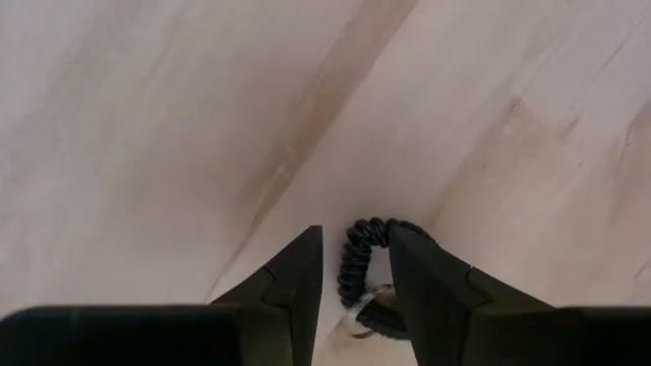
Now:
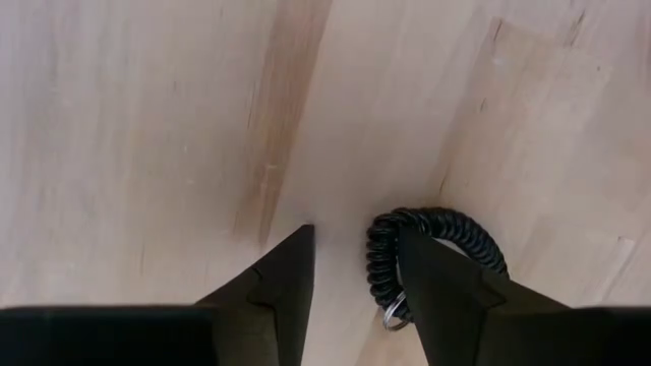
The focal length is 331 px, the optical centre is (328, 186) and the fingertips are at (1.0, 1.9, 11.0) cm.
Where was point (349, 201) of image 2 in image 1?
[347, 207]
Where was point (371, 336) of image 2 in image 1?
[330, 340]
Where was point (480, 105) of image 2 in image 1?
[483, 164]
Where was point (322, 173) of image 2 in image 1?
[333, 176]
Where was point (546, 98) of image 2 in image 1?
[535, 173]
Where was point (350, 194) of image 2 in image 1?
[350, 202]
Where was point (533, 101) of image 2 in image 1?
[525, 173]
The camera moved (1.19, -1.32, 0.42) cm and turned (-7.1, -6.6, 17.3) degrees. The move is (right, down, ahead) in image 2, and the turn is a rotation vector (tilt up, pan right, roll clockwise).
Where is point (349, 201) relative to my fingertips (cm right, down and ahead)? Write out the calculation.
Match in image 1: (347, 207)
Lens distortion: small
Without the rotation = (347, 207) rotated by (7.1, 6.6, -17.3) degrees = (384, 154)
Parallax in y = 154 - 201 = -47 px
Pixels from centre = 154 - 186 = -32 px
Depth = (focal length * move down - pixels from centre * move ahead) / parallax = (331 * (-1.32) - (-32) * 0.42) / (-47) = (-436.92 - (-13.44)) / (-47) = -423.48 / (-47) = 9.0 cm
Right of the camera = (x - centre x) * depth / focal length = (349 - 328) * 9.0 / 331 = 0.6 cm
Down from the camera = (y - centre y) * depth / focal length = (201 - 186) * 9.0 / 331 = 0.4 cm
From the fingertips = (right, down, depth) - fingertips = (0.6, 0.4, 9.0) - (1.0, 1.9, 11.0) = (-0.4, -1.5, -2.0) cm
If I closed now, would that point be between the fingertips? no
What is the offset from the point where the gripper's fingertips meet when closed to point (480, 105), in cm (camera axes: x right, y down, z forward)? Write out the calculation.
Match in image 1: (483, 164)
Lens distortion: small
Without the rotation = (483, 164) rotated by (7.1, 6.6, -17.3) degrees = (515, 64)
Parallax in y = 64 - 105 = -41 px
Pixels from centre = 64 - 186 = -122 px
Depth = (focal length * move down - pixels from centre * move ahead) / parallax = (331 * (-1.32) - (-122) * 0.42) / (-41) = (-436.92 - (-51.24)) / (-41) = -385.68 / (-41) = 9.4 cm
Right of the camera = (x - centre x) * depth / focal length = (480 - 328) * 9.4 / 331 = 4.3 cm
Down from the camera = (y - centre y) * depth / focal length = (105 - 186) * 9.4 / 331 = -2.3 cm
From the fingertips = (right, down, depth) - fingertips = (4.3, -2.3, 9.4) - (1.0, 1.9, 11.0) = (3.3, -4.2, -1.6) cm
If I closed now, would that point be between the fingertips? no
